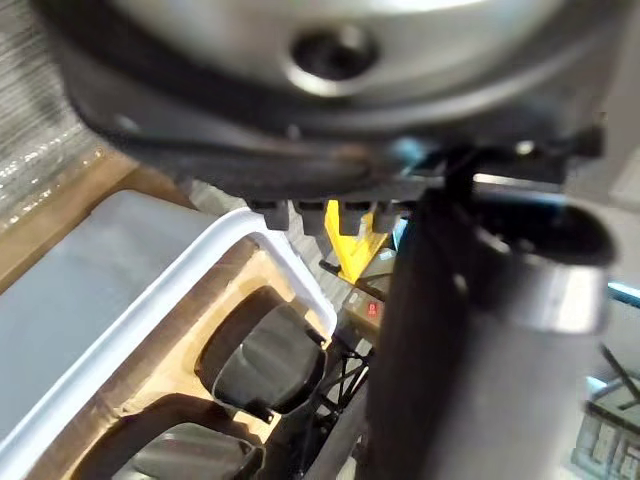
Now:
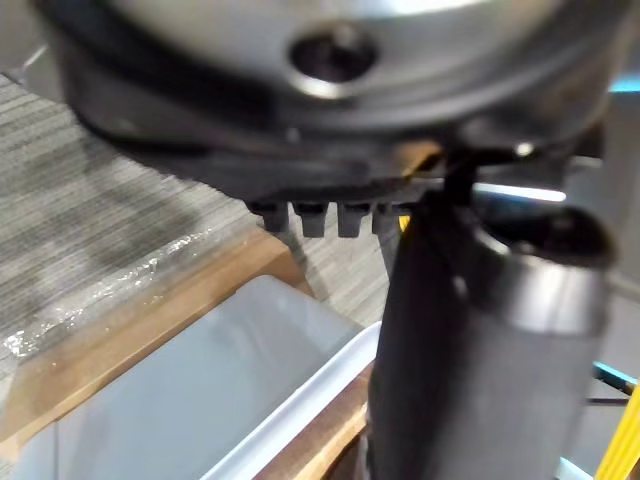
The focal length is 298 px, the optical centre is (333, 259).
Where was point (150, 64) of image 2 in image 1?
on the gripper
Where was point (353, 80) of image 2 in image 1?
moved
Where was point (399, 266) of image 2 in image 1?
on the gripper
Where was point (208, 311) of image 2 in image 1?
[60, 240]
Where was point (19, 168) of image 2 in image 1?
out of view
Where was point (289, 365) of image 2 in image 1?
[143, 269]
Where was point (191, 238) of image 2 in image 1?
[22, 161]
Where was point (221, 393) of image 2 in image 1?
[77, 312]
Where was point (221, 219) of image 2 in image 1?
[55, 132]
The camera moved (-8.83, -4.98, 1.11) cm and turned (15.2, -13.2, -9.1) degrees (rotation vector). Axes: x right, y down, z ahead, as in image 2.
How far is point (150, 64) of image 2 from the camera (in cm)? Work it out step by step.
Match in image 1: it moves with the camera, so can't triangulate
Depth by eye ≈ 3.9 cm
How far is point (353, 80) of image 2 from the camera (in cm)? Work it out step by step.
Match in image 1: it moved, so can't triangulate
Depth by eye ≈ 4.0 cm
